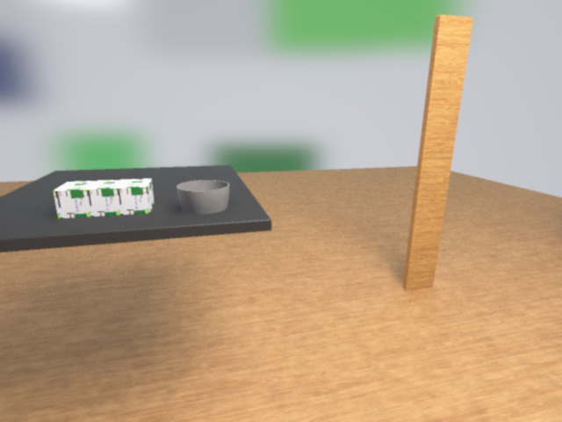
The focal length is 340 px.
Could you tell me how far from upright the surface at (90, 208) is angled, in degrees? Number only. 0
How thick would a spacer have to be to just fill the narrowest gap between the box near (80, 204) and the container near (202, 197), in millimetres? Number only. 71
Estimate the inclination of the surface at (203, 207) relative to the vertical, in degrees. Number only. 10
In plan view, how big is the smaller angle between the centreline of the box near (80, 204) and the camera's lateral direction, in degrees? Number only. 14
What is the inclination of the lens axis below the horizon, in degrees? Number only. 17
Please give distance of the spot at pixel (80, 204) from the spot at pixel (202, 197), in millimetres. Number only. 296
